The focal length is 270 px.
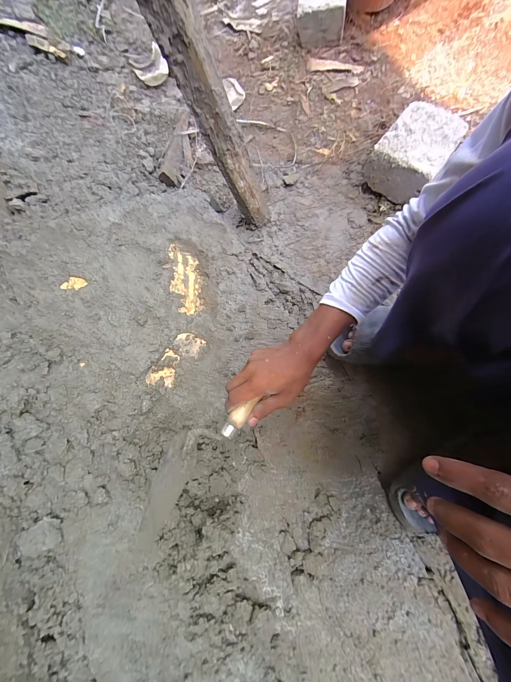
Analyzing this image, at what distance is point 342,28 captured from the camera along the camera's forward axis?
80.6 cm

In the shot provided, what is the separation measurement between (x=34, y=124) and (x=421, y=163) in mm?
1031

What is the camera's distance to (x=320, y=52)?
83.1 cm

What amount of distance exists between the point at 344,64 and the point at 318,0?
6.59 inches

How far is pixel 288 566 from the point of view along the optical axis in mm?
433

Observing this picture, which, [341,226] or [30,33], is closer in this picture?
[341,226]

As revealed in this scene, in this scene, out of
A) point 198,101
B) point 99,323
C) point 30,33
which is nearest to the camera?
point 198,101

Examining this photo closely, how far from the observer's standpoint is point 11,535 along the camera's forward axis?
1.251 ft

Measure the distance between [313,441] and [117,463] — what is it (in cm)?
34.3

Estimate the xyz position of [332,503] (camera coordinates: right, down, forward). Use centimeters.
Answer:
(13.4, 28.3, 46.3)

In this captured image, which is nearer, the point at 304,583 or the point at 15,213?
the point at 304,583

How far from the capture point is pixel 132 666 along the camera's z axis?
0.375 m

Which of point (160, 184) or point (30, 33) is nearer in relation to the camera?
point (160, 184)

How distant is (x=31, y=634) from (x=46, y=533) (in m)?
0.115

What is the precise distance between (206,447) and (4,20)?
162.8 centimetres

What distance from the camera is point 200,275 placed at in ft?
1.966

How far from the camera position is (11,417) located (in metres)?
0.432

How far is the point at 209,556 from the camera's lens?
36.6cm

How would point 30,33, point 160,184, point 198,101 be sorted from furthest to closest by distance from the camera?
point 30,33 > point 160,184 > point 198,101

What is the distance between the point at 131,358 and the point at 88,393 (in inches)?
3.63

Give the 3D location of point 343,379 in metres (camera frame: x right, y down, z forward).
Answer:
(0.182, 0.080, 0.552)

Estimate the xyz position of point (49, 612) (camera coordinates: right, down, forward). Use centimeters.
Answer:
(-28.7, 37.8, 37.0)

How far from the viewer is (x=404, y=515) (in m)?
0.459
